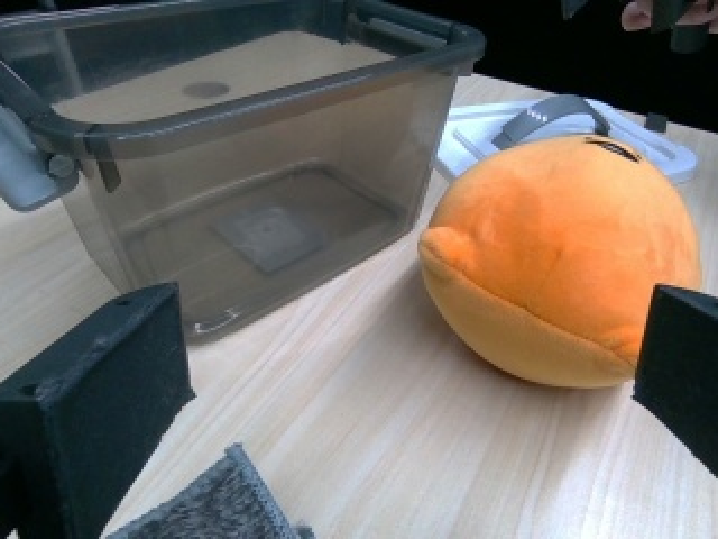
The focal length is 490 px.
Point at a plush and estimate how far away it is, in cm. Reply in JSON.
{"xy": [557, 234], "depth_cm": 19.7}
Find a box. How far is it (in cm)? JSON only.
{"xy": [223, 124], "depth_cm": 17.6}
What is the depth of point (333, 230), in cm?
27.5
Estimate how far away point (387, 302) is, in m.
0.288
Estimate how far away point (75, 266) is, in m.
0.297
